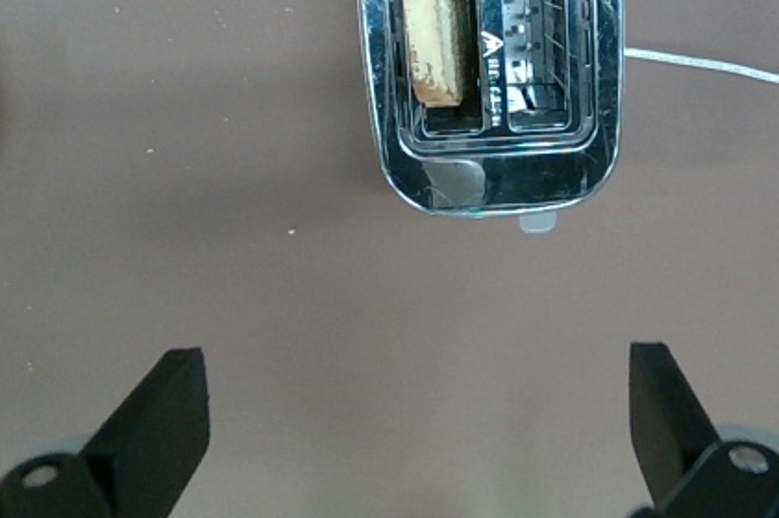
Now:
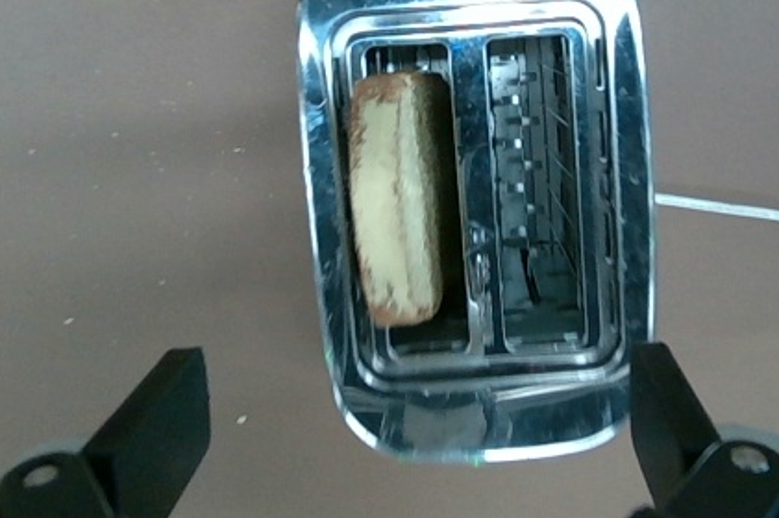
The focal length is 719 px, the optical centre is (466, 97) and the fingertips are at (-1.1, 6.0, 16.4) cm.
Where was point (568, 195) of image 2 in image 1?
[558, 22]
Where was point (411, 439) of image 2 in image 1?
[439, 196]
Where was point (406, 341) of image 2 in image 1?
[435, 129]
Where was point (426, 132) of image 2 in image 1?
out of view
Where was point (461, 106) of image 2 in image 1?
out of view
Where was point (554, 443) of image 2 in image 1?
[544, 201]
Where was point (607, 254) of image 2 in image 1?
[586, 61]
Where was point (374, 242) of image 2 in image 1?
[418, 31]
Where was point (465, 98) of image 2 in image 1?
out of view
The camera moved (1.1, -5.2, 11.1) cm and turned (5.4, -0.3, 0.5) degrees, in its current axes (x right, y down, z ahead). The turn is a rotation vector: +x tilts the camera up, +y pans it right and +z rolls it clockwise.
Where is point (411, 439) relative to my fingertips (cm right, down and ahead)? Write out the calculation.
Match in image 1: (439, 196)
Lens distortion: small
Without the rotation = (439, 196) rotated by (-5.4, 0.3, -0.5) degrees = (444, 266)
Disparity in y = 266 - 439 = -173 px
Pixels from centre = 266 - 97 = 169 px
Depth = (focal length × move down - pixels from centre × move ahead) / disparity = (719 × (-5.2) - 169 × 11.1) / (-173) = (-3738.8 - 1875.9) / (-173) = -5614.7 / (-173) = 32.5 cm
Right of the camera = (x - centre x) × depth / focal length = (411 - 466) × 32.5 / 719 = -2.5 cm
Down from the camera = (y - centre y) × depth / focal length = (439 - 97) × 32.5 / 719 = 15.5 cm
From the fingertips = (right, down, depth) - fingertips = (-2.5, 15.5, 32.5) - (-1.1, 6.0, 16.4) = (-1.4, 9.5, 16.1) cm
If I closed now, would that point be between the fingertips? no
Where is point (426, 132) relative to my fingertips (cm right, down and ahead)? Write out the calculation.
Match in image 1: out of view, so can't triangulate
Estimated depth ≈ 30.7 cm
Right of the camera = (x - centre x) × depth / focal length = (426 - 466) × 30.7 / 719 = -1.7 cm
Down from the camera = (y - centre y) × depth / focal length = (132 - 97) × 30.7 / 719 = 1.5 cm
From the fingertips = (right, down, depth) - fingertips = (-1.7, 1.5, 30.7) - (-1.1, 6.0, 16.4) = (-0.6, -4.5, 14.3) cm
If I closed now, would that point be between the fingertips? no
